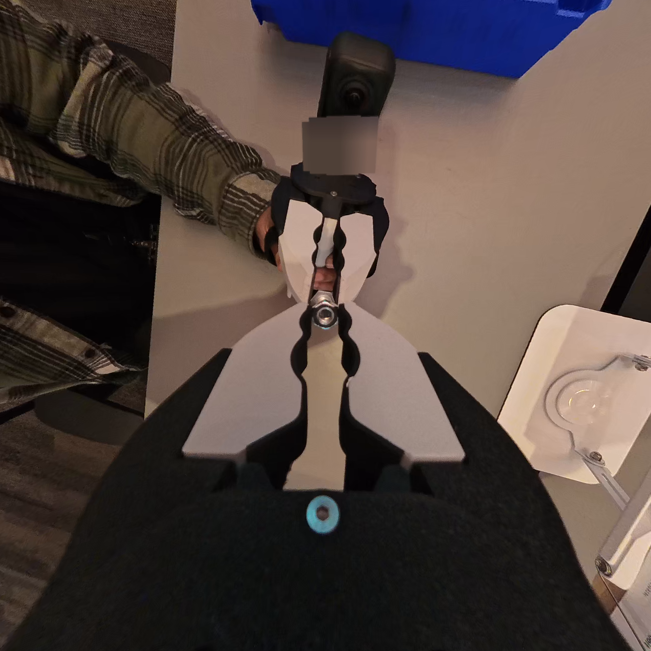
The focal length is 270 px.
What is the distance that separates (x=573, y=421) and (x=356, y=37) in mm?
466

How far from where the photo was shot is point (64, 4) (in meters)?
1.025

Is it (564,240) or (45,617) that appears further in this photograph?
(564,240)

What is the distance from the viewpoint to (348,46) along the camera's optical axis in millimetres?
168

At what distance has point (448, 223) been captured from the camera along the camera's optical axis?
33.4cm

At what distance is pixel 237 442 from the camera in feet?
0.213

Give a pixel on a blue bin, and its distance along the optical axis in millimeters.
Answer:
[458,35], 251 millimeters

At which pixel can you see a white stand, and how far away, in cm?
(549, 352), 34.7 cm

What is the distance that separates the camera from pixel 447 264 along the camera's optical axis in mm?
344

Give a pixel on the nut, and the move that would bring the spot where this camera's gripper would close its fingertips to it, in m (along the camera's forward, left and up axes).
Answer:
(324,316), offset (0.001, 0.001, -0.004)

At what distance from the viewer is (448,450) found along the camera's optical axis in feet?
0.210

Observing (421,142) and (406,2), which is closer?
(406,2)

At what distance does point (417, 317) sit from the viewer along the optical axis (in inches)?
14.29

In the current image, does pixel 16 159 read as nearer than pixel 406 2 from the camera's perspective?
No

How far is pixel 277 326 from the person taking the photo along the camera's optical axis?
0.107 m

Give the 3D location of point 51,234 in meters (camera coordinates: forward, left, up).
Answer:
(0.323, 0.324, 0.107)

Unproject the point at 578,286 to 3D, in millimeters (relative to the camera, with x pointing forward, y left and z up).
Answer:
(331, -306, 47)

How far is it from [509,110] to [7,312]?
56.6 centimetres

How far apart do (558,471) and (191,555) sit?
50.6 centimetres

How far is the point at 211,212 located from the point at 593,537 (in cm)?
67.8
